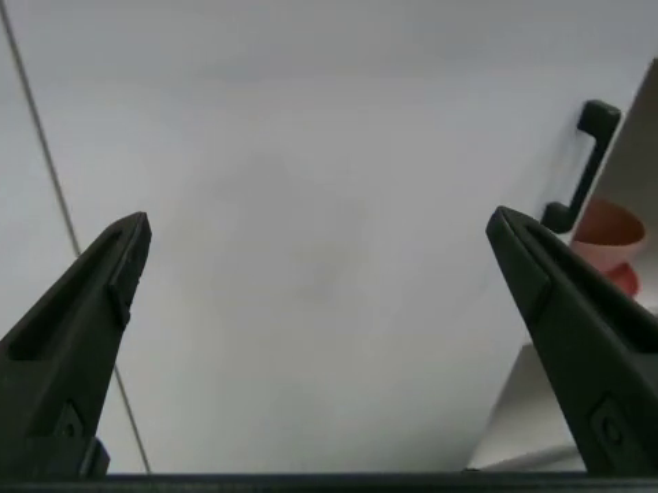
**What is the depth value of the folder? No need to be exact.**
I don't see the folder anywhere in the frame.

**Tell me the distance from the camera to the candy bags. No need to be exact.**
I don't see the candy bags anywhere in the frame.

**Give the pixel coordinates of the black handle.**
column 596, row 156

